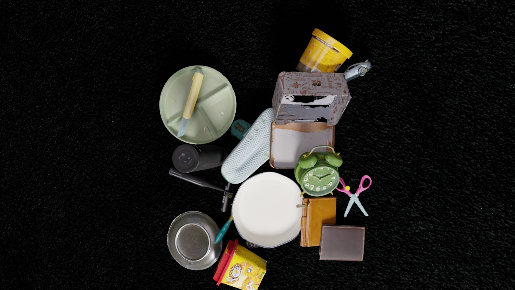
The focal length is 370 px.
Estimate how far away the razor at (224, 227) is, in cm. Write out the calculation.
Edges: (232, 216), (215, 243)
True span across the view ~ 9.6 cm
Span in the image = sqrt((232 - 215)**2 + (243 - 216)**2) = 32 px
Depth = focal length * true span / span in the image = 370 * 9.6 / 32 = 111.0 cm
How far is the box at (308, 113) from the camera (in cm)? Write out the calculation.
Edges: (291, 71), (291, 169)
True span across the view ~ 25.6 cm
Span in the image = 169 - 71 = 98 px
Depth = focal length * true span / span in the image = 370 * 25.6 / 98 = 96.7 cm
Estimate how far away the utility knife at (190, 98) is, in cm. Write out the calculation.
Edges: (200, 68), (181, 136)
True span across the view ~ 20.4 cm
Span in the image = sqrt((200 - 181)**2 + (136 - 68)**2) = 71 px
Depth = focal length * true span / span in the image = 370 * 20.4 / 71 = 106.3 cm
